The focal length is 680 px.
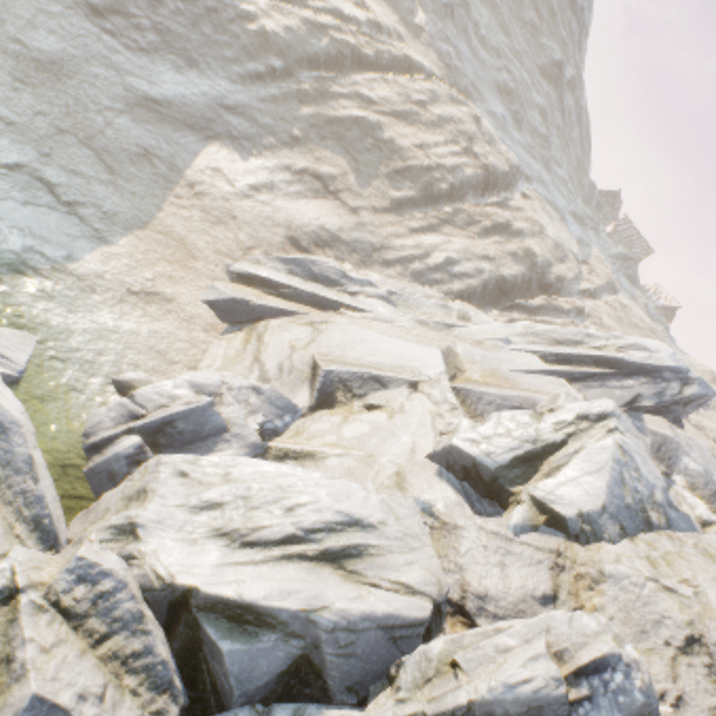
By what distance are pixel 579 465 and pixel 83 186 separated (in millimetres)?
17191

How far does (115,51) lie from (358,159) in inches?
466

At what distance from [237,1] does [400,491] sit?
27.6 meters

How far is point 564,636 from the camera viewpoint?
10.5 meters

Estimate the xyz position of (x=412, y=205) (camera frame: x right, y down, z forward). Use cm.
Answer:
(307, -798, 3574)

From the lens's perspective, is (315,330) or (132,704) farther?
(315,330)

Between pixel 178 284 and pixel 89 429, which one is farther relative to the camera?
pixel 178 284

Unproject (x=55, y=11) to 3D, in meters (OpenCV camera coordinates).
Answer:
(-10.80, -12.58, 26.33)

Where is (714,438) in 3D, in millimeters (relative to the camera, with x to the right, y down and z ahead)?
(21196, 4762, 37796)

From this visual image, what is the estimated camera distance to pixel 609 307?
4468 centimetres

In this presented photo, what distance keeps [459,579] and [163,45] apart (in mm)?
26089

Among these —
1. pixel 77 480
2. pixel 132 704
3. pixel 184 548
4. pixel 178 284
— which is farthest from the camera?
pixel 178 284

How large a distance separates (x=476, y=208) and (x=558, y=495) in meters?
26.1

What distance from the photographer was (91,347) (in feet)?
58.6

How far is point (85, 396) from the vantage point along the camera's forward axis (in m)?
16.5

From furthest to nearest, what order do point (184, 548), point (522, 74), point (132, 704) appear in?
point (522, 74), point (184, 548), point (132, 704)

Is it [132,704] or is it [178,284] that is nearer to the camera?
[132,704]

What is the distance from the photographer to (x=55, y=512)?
13.1 meters

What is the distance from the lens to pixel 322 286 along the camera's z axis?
2622 centimetres

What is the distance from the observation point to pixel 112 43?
27.9 metres

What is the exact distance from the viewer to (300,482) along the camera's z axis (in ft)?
46.0

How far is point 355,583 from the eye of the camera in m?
12.3

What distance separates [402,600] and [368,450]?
5.44m
